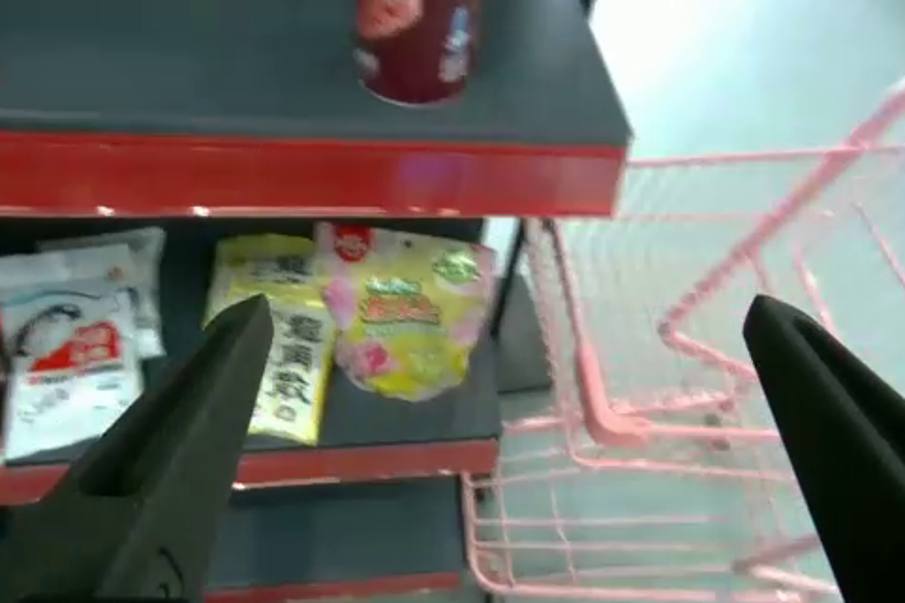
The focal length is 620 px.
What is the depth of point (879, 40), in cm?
230.8
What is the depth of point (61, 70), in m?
0.317
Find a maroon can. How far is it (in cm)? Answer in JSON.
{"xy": [415, 34], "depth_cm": 29.2}
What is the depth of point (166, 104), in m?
0.309
